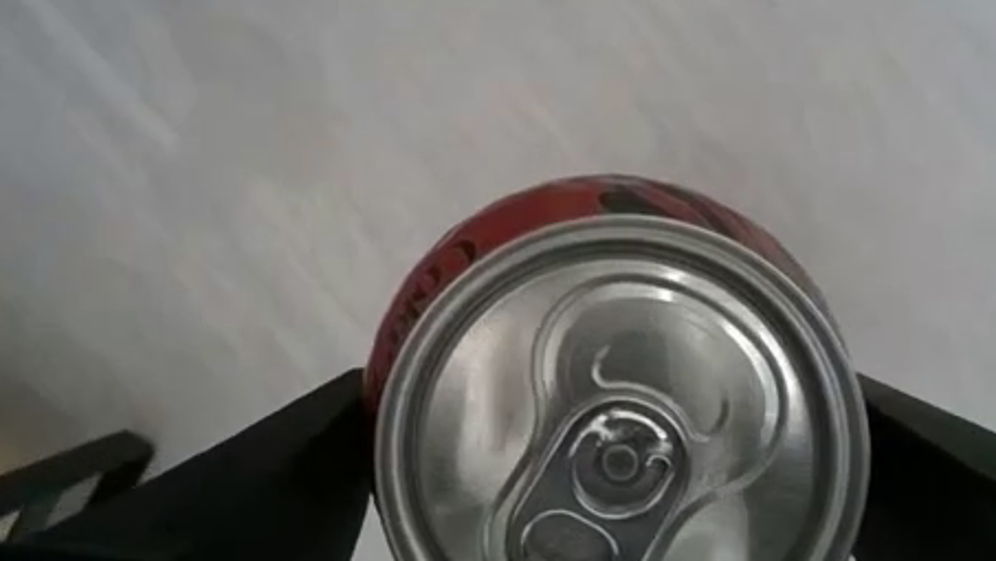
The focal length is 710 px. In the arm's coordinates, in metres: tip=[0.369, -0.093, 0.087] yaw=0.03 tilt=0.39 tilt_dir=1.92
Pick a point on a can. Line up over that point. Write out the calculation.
Can: at (614, 394)
Where the gripper would land: (586, 398)
Gap right in the picture ≈ 0.004 m
Gap up in the picture ≈ 0.005 m
Picture right, in the arm's axes = (cos(yaw), sin(yaw)) = (cos(0.03), sin(0.03)) = (1.000, 0.030)
Picture up, in the arm's axes = (-sin(yaw), cos(yaw)) = (-0.030, 1.000)
Move = gap right × picture right + gap up × picture up = 0.004 × (1.000, 0.030) + 0.005 × (-0.030, 1.000) = (0.004, 0.005) m
New position = tip + move = (0.369, -0.093) + (0.004, 0.005) = (0.373, -0.088) m
Length of the move = √(0.004² + 0.005²) = 0.006 m
Lined up already (within 0.02 m)? 0.006 < 0.02, so yes
